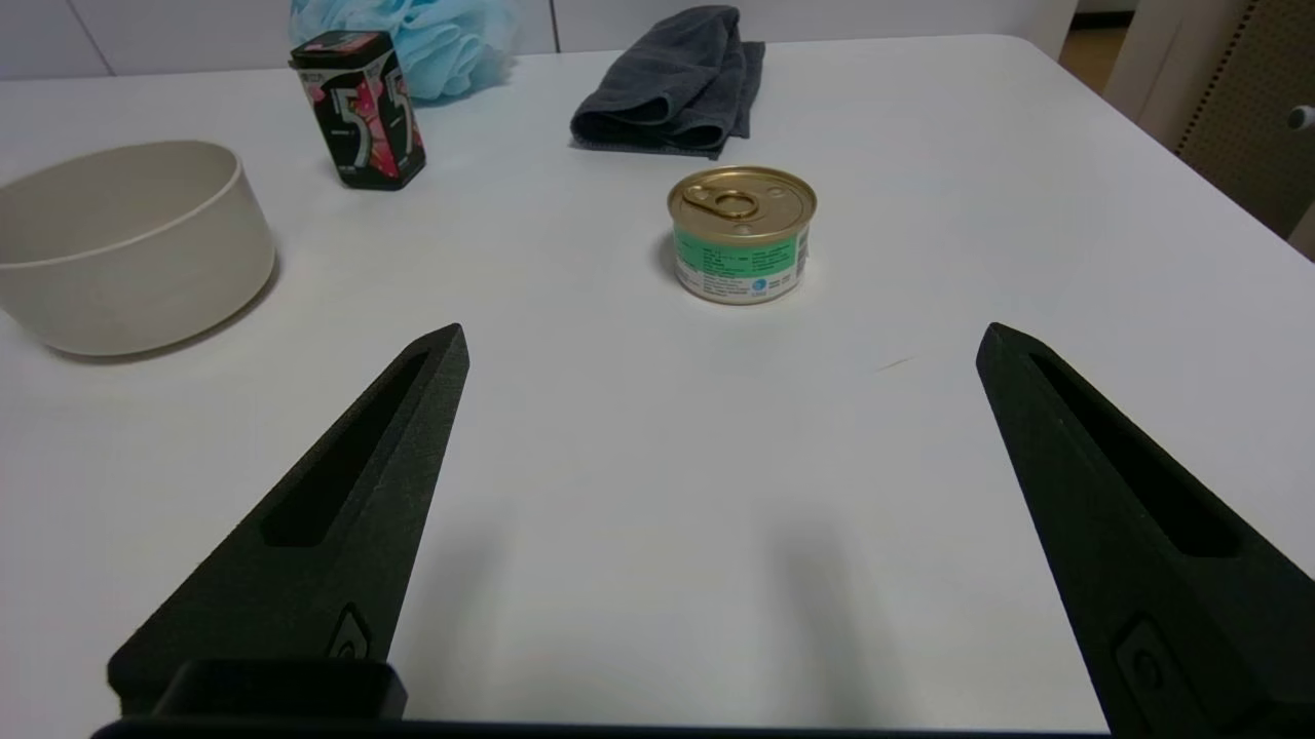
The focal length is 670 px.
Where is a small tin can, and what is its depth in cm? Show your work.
Position in the image: (742, 208)
Endpoints: (674, 235), (808, 235)
Span in the image = 808 - 674 = 134 px
Physical span ~ 6.0 cm
Distance from the camera = focal length * physical span / span in the image = 670 * 6.0 / 134 = 30.0 cm
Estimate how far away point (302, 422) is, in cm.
26.5
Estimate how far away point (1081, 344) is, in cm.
28.5
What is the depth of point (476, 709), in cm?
17.7
